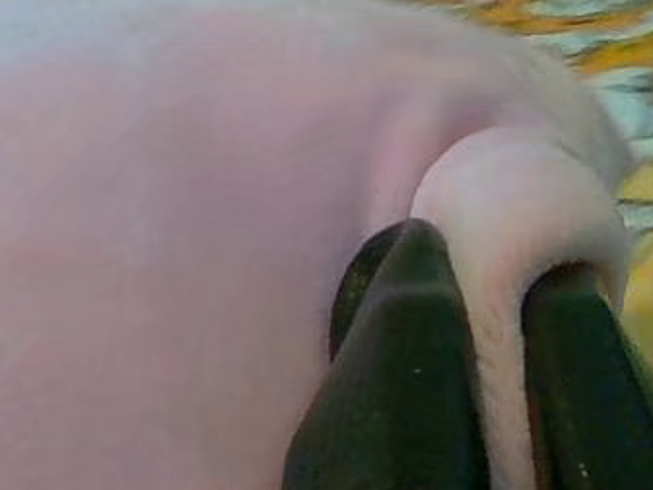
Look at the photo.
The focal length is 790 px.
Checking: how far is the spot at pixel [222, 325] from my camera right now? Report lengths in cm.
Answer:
Approx. 9.6 centimeters
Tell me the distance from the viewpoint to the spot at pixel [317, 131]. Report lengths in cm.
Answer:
Approx. 11.3 centimeters
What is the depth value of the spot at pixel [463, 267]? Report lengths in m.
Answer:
Approx. 0.077 meters
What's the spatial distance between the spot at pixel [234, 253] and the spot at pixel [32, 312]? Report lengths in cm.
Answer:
Approx. 2.4 centimeters
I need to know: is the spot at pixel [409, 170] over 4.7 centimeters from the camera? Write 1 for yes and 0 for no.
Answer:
1
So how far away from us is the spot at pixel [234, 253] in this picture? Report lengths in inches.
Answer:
Approx. 4.0 inches
